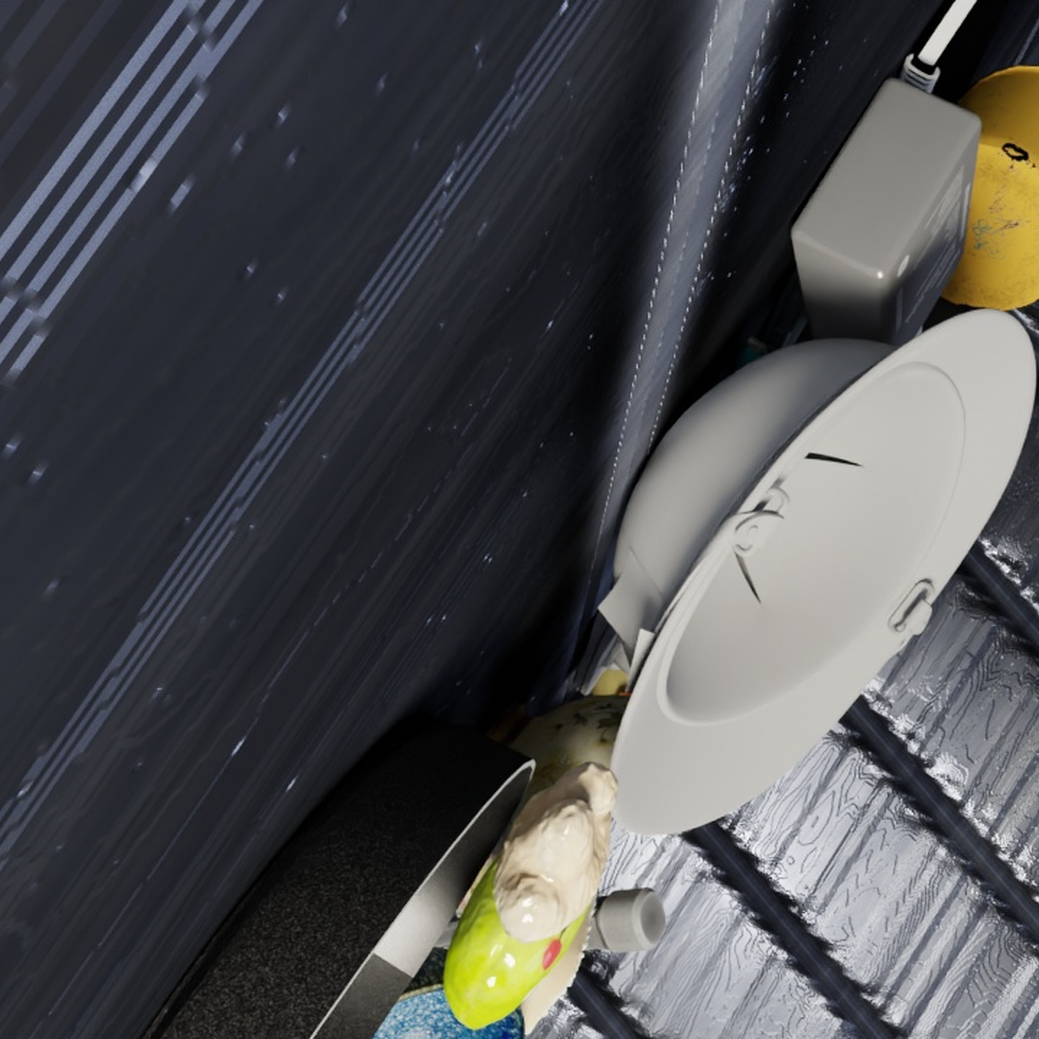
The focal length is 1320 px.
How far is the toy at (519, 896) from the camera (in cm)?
50.6
